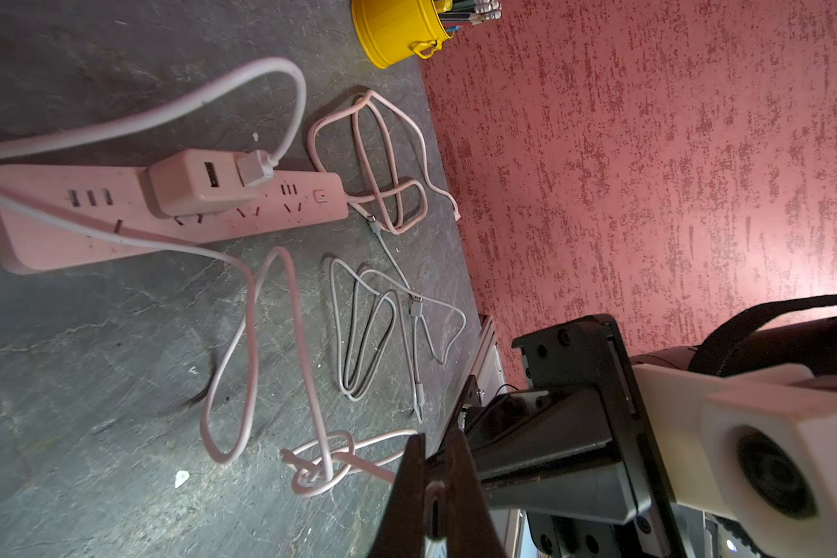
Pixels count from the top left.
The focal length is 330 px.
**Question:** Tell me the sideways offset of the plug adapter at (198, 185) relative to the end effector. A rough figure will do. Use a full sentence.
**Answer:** The left/right displacement of the plug adapter at (198, 185) relative to the tool tip is 120 millimeters left.

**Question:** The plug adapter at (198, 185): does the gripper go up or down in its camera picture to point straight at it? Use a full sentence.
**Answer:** In the camera picture, the jaws need to travel toward the plug adapter at (198, 185) by going up.

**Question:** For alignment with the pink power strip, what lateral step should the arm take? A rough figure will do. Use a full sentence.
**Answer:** For the fingers to line up with the pink power strip, the hand should shift 169 millimeters left.

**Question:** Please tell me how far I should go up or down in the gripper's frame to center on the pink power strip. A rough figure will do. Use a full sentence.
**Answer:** The TCP, moving up or down in the tool frame to center on the pink power strip, needs to go 41 millimeters up.

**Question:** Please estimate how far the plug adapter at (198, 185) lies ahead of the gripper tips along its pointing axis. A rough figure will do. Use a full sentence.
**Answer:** Looking down the gripper's axis, the fingertips are behind the plug adapter at (198, 185) by 104 millimeters.

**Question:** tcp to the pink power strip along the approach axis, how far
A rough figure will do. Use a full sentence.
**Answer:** Only counting the approach direction, the pink power strip is forward of the fingertip plane by 99 millimeters.

